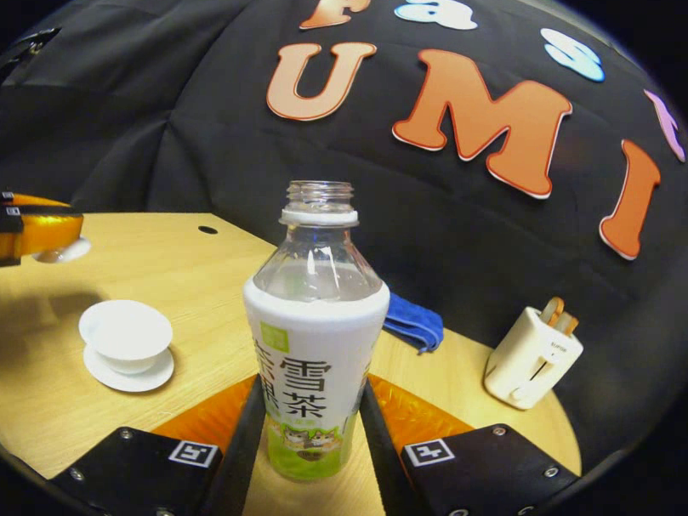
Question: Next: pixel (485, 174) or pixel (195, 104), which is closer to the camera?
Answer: pixel (485, 174)

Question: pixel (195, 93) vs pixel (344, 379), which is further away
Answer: pixel (195, 93)

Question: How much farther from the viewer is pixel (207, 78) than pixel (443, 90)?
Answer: 8.5 inches

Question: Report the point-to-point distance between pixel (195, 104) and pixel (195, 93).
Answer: 2.3 inches

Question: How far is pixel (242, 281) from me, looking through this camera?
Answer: 17.1 inches

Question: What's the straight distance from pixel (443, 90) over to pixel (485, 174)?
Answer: 8.5 inches

